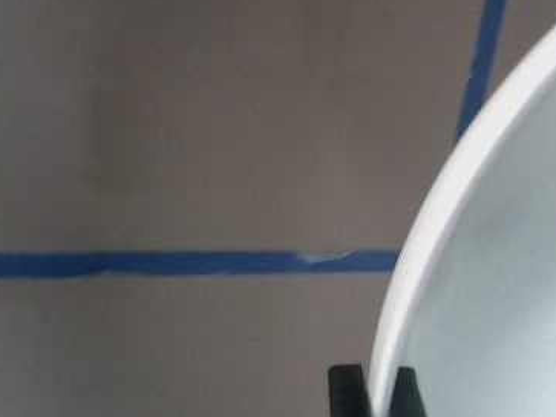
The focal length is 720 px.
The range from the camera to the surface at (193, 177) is 260 mm.
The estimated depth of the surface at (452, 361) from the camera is 162 mm.
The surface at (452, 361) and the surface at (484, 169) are 55 mm apart.
